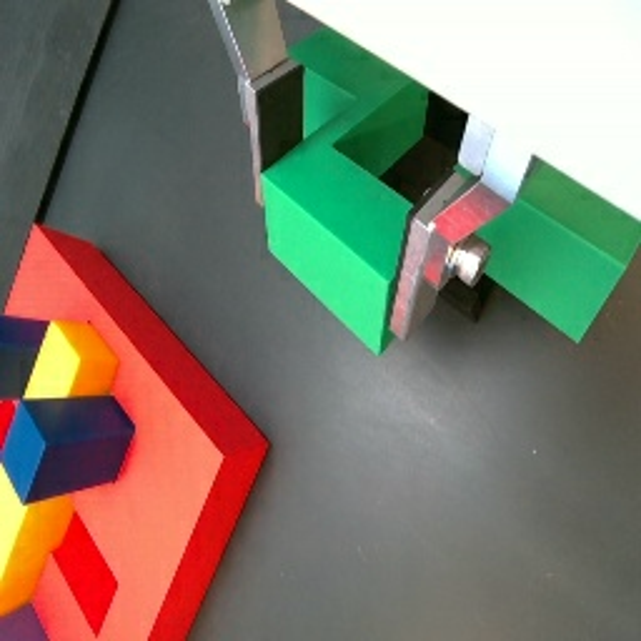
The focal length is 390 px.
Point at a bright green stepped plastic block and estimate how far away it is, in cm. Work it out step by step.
Position in the image: (331, 224)
Edge pixels: (263, 177), (407, 200)
Apparent span = sqrt((407 - 263)**2 + (200 - 177)**2) = 146 px
Actual span ~ 5.7 cm
Depth = focal length * actual span / apparent span = 390 * 5.7 / 146 = 15.2 cm
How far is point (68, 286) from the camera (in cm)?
28.7
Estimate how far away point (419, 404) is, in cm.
22.8
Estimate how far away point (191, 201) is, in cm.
31.4
